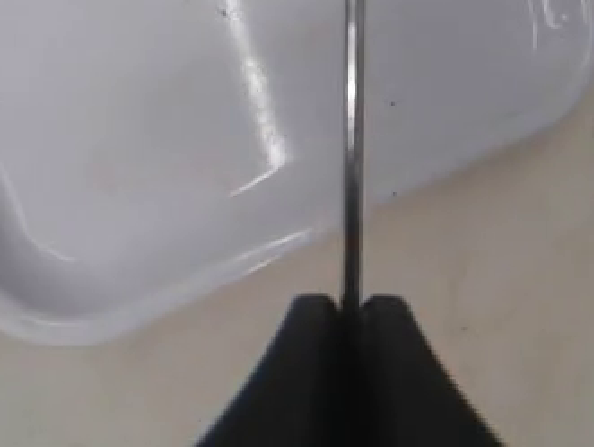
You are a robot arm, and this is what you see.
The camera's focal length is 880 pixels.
Prompt: How far into the scene is the spot at [289, 365], counting from the camera? Use centimeters. Just the number.
Response: 9.7

Prompt: What is the distance between the camera and the spot at [11, 61]? Use centimeters. Just the number.
Response: 20.0

Prompt: Where along the depth axis is the spot at [332, 313], counting from the camera? Use centimeters. Just the number.
Response: 11.0

